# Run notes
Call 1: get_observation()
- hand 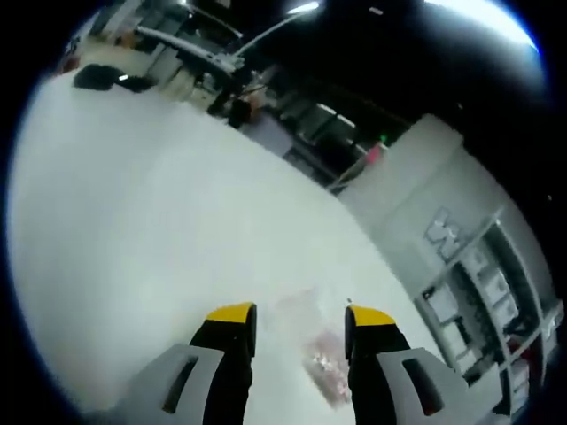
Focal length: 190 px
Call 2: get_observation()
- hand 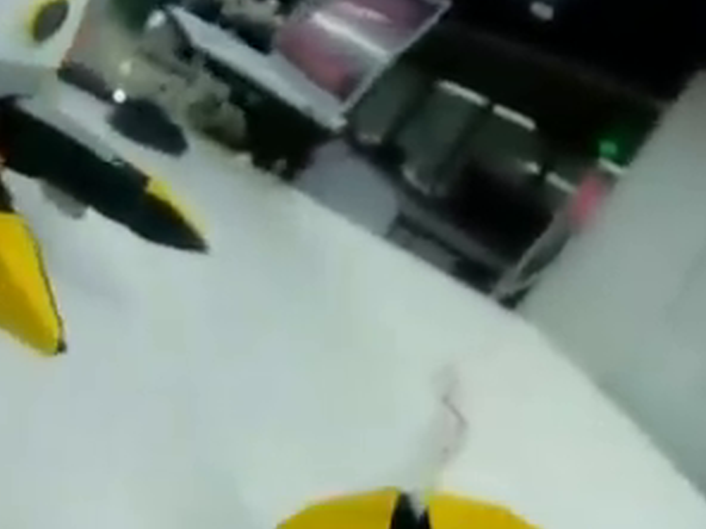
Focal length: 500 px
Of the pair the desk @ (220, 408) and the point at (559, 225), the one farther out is the point at (559, 225).
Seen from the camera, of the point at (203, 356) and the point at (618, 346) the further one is the point at (618, 346).
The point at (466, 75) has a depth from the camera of four hundred eighteen centimetres.
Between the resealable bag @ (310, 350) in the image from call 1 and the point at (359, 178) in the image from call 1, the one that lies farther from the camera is the point at (359, 178) in the image from call 1.
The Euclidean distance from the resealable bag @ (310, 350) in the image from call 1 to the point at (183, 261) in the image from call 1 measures fourteen centimetres.
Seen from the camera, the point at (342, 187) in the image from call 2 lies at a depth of two hundred sixty-six centimetres.
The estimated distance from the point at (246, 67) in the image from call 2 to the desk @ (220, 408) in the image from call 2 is fifty-two centimetres.
